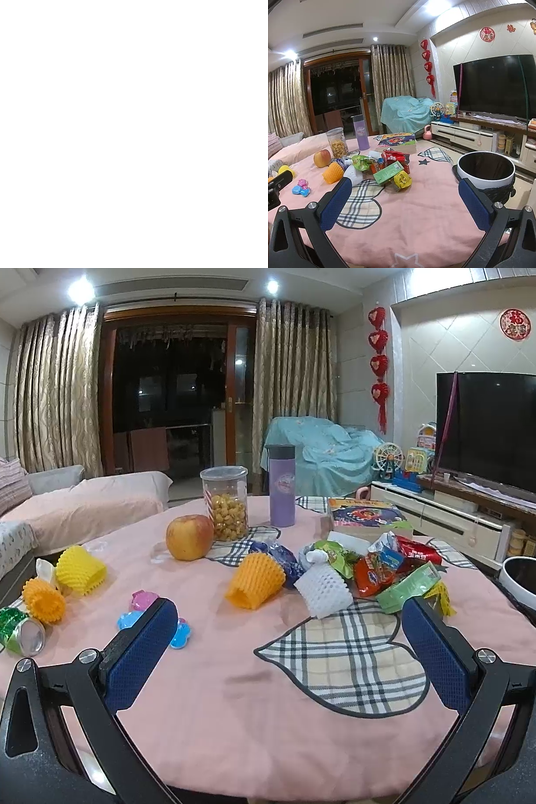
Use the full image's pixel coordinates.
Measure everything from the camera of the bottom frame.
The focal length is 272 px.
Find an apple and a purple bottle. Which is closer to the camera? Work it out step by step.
Apple: at (190, 537), depth ≈ 46.1 cm
Purple bottle: at (282, 486), depth ≈ 63.2 cm
Compare the depths: 46.1 < 63.2
Closer: apple
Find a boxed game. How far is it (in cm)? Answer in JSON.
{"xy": [365, 516], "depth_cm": 59.6}
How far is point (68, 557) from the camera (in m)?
0.34
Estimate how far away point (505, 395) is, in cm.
109.0
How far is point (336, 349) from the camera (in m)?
2.74
